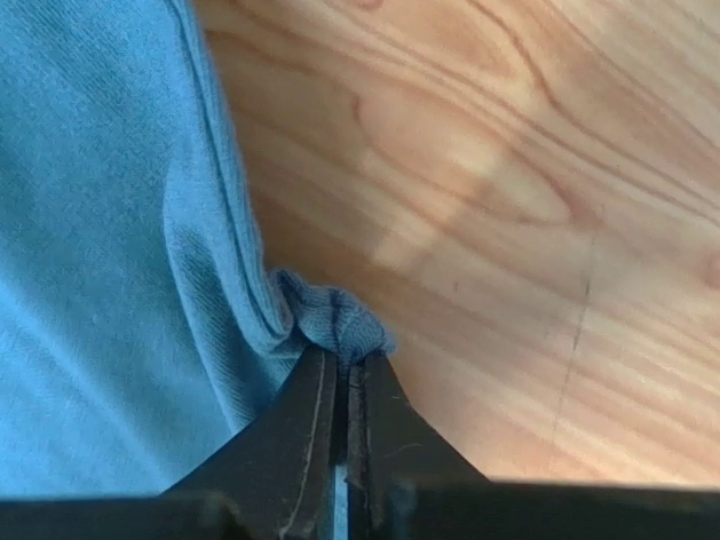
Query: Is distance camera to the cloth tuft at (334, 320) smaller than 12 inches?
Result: yes
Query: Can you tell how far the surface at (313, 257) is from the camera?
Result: 5.9 inches
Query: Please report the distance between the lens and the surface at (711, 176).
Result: 5.1 inches
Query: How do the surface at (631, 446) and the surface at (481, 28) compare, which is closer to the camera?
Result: the surface at (481, 28)
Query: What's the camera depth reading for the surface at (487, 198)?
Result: 5.4 inches
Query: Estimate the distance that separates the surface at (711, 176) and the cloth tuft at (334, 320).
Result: 2.8 inches
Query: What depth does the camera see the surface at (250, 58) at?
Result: 5.1 inches
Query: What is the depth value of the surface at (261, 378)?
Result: 6.2 inches
